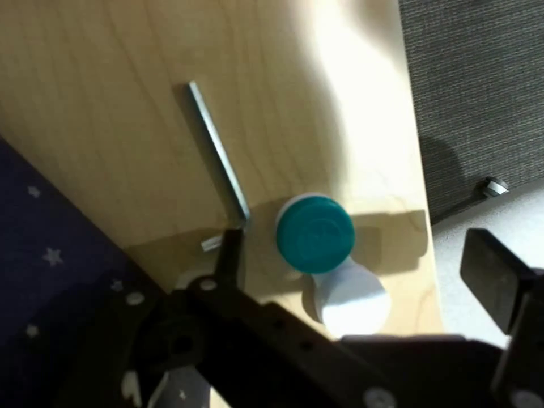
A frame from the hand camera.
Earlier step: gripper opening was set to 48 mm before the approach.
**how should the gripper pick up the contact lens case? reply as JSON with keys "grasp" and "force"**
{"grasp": "close on the sides of one round end, keeping it level", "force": "gentle"}

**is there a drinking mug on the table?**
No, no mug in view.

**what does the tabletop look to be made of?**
It looks like light-coloured wood or a wood-grain laminate.

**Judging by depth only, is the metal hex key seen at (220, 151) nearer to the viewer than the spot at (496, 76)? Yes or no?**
Yes

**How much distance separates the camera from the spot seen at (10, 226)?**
11.9 centimeters

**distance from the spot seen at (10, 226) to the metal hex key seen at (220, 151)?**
7.1 centimeters

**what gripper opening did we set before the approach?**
The gripper opening was set to 48 mm.

